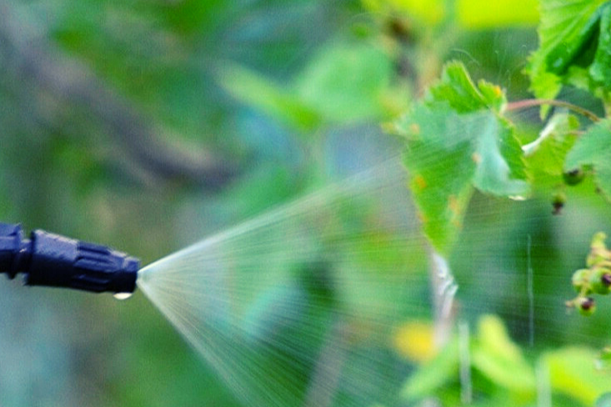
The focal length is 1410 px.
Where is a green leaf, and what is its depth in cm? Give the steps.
Position in the image: (458, 153)
Endpoints: (445, 253), (462, 64)
Size in pixels = sqrt((462 - 445)^2 + (253 - 64)^2) = 190 px
Actual size: about 6.9 cm
Depth = focal length * actual size / size in pixels = 1410 * 6.9 / 190 = 51.2 cm
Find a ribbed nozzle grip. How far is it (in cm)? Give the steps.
Position in the image: (79, 265)
Endpoints: (31, 255), (137, 276)
Size in pixels = sqrt((137 - 31)^2 + (276 - 255)^2) = 108 px
Actual size: about 4.0 cm
Depth = focal length * actual size / size in pixels = 1410 * 4.0 / 108 = 52.2 cm
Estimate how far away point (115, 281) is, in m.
0.527
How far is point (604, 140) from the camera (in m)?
0.474
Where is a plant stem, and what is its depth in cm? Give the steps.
Position in the image: (553, 104)
Endpoints: (508, 103), (598, 117)
Size in pixels = sqrt((598 - 508)^2 + (117 - 103)^2) = 91 px
Actual size: about 3.2 cm
Depth = focal length * actual size / size in pixels = 1410 * 3.2 / 91 = 49.6 cm
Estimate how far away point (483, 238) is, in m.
0.644
